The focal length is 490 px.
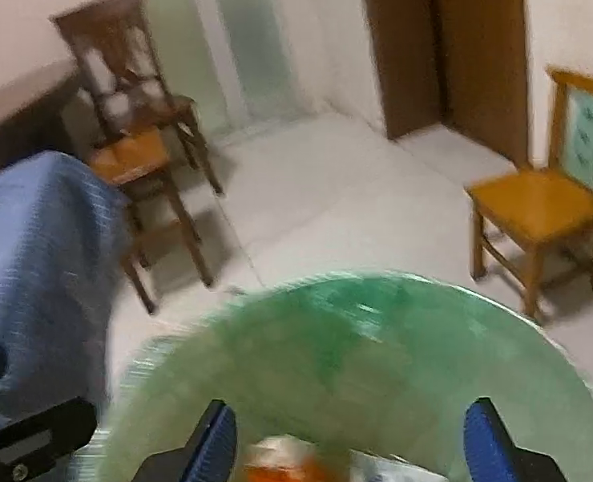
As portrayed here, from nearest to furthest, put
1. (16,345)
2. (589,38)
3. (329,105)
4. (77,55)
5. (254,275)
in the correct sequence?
(16,345) → (589,38) → (254,275) → (77,55) → (329,105)

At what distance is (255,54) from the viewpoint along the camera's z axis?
2.752m

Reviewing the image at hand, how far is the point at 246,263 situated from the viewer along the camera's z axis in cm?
179.8

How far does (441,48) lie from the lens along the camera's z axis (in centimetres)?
215.3

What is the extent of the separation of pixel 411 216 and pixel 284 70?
1.513 metres

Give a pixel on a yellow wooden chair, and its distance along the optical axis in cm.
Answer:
(552,200), 117.3 cm

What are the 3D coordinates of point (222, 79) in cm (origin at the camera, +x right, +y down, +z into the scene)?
(-44.5, -93.9, 274.5)

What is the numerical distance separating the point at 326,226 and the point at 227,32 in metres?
1.481

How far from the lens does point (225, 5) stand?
8.413 ft

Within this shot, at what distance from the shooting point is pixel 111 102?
2438 mm

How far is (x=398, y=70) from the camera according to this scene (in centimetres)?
222.0

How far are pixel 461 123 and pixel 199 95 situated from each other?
4.831 feet

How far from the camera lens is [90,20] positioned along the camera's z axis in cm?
213.8

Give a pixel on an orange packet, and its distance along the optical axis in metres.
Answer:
(284, 481), 0.271 metres

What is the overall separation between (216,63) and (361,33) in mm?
886

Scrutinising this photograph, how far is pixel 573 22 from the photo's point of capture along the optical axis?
3.548ft

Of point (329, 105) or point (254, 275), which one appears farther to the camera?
point (329, 105)

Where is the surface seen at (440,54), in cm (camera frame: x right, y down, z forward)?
(67.2, -91.7, 218.8)

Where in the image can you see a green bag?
(351, 297)

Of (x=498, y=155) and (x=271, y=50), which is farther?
(x=271, y=50)
